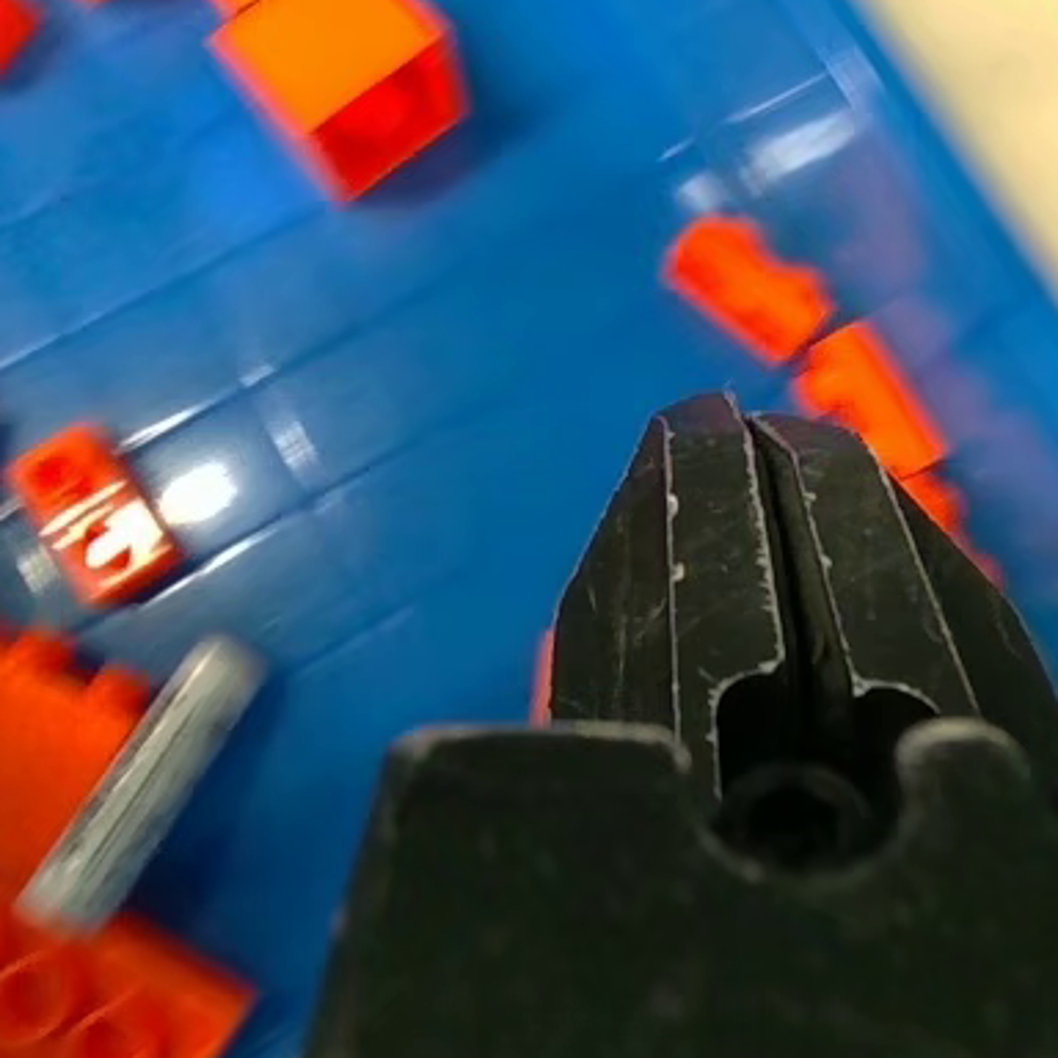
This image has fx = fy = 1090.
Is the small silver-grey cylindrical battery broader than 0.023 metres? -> no
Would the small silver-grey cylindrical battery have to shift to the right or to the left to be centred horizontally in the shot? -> right
